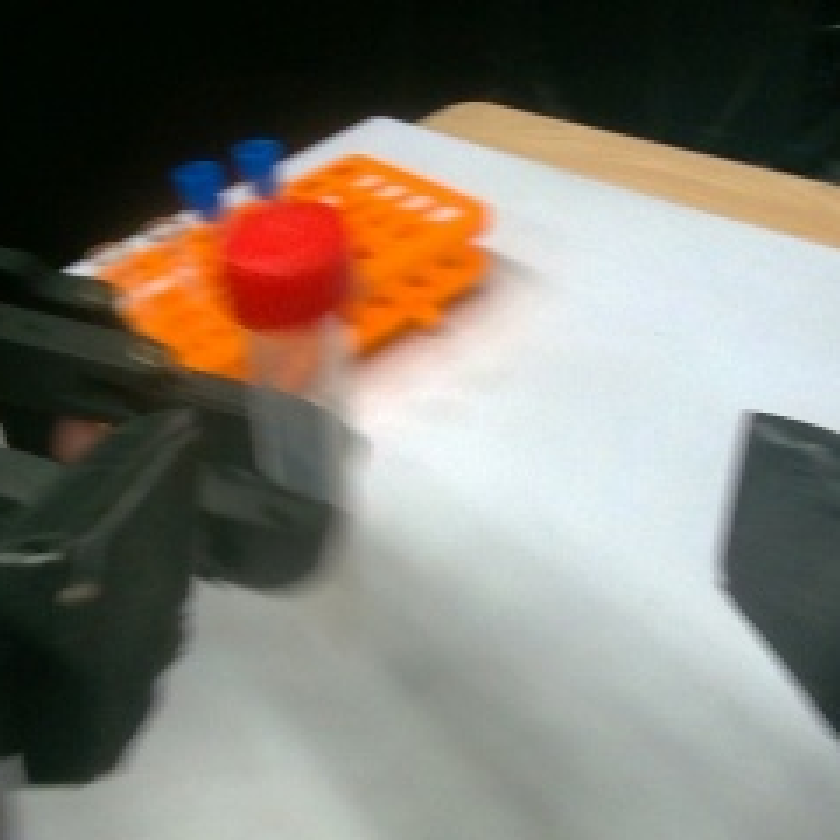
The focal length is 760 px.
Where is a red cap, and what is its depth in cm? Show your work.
Location: (288, 257)
Opposite edges: (225, 266), (348, 266)
Size in the image = 348 - 225 = 123 px
Physical size ≈ 1.7 cm
Distance = focal length · physical size / size in the image = 760 · 1.7 / 123 = 10.5 cm
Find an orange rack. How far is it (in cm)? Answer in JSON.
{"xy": [418, 222], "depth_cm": 38.2}
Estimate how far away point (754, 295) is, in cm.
36.6
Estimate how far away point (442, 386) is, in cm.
35.7
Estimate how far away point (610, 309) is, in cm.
37.7
